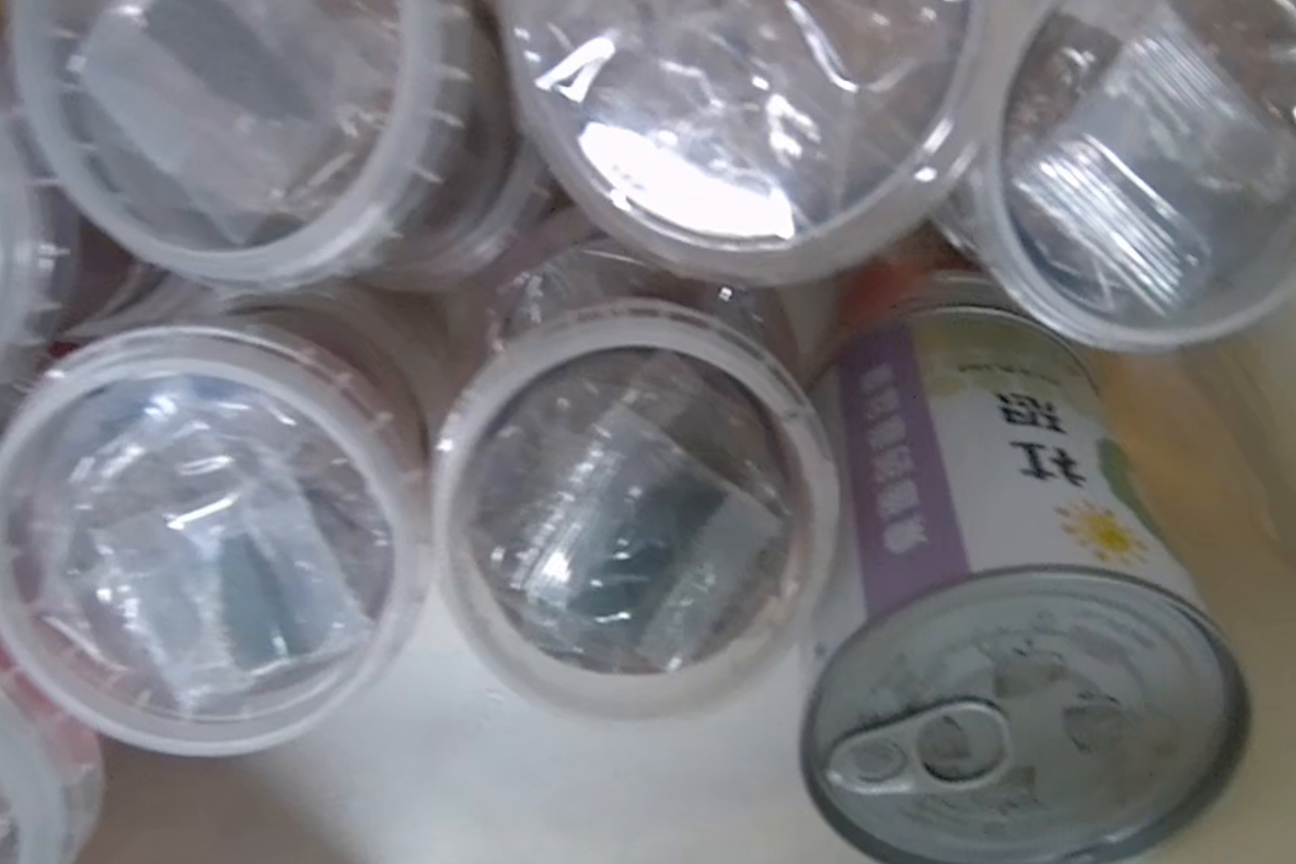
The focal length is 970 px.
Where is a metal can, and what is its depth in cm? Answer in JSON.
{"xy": [1027, 713], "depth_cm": 15.4}
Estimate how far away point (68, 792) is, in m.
0.162
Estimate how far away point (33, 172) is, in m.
0.160
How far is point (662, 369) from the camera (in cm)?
16.2
